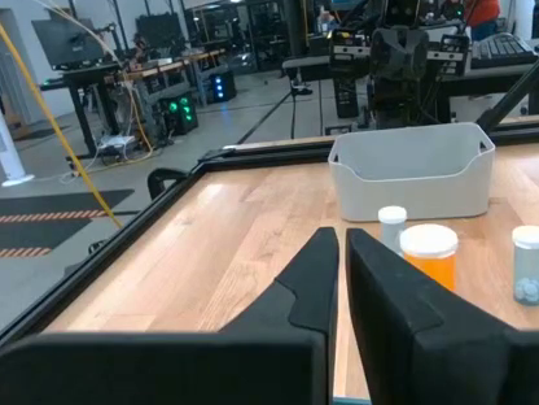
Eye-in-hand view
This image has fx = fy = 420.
Work out how far left or right the white cap at (428, 240) is from the claw. No need to be exact. right 9 cm
